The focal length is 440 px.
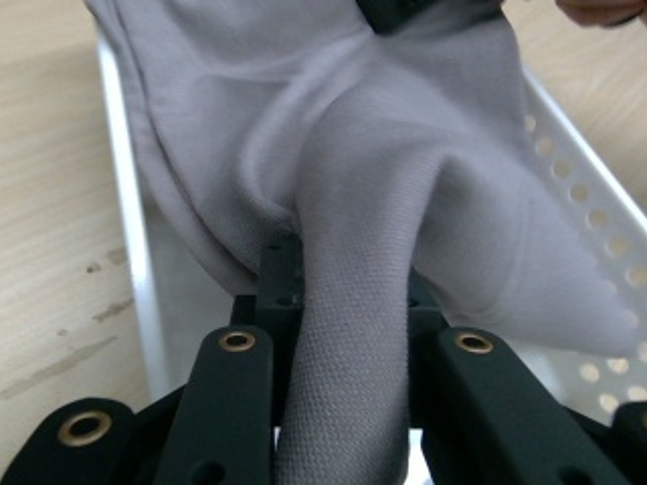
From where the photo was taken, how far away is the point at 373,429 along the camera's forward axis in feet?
0.227

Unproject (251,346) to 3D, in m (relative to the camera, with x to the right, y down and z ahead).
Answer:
(-0.012, 0.017, 0.070)

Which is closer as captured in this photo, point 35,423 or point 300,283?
point 300,283

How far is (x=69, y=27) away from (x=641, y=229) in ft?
1.118

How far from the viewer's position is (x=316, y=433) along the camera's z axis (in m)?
0.068

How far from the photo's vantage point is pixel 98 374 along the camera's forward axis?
0.176 meters

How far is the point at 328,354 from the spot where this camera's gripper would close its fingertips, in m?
0.041

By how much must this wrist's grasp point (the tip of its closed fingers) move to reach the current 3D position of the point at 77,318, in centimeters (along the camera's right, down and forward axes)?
(-10.9, 2.6, 7.1)

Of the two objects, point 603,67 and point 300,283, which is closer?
point 300,283

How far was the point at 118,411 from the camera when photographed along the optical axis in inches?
2.29

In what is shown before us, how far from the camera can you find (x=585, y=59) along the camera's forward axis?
1.492 ft

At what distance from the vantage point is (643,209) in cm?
35.1

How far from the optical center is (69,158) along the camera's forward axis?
0.225 metres

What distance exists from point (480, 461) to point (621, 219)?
187mm

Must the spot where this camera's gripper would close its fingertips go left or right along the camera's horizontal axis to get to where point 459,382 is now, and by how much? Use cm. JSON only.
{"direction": "right", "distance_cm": 1.9}

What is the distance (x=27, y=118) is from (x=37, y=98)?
0.017m

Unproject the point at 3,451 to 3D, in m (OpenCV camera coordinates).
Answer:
(-0.119, 0.078, 0.153)

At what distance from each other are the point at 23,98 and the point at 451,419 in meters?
0.277

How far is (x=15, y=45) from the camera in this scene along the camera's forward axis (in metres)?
0.254

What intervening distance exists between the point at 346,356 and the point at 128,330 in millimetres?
148

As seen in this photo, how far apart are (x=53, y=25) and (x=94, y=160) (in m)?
0.119

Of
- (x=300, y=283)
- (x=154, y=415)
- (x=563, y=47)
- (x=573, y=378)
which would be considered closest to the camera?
(x=154, y=415)

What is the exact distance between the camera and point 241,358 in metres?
0.067

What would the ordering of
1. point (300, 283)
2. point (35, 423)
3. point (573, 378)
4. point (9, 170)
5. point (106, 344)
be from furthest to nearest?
point (573, 378)
point (9, 170)
point (106, 344)
point (35, 423)
point (300, 283)

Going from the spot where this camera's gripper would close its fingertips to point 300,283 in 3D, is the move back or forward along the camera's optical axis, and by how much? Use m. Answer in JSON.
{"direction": "back", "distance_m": 0.025}

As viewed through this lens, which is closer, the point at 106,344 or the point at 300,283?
the point at 300,283

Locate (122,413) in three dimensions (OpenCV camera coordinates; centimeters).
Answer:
(-2.8, 2.3, 5.8)
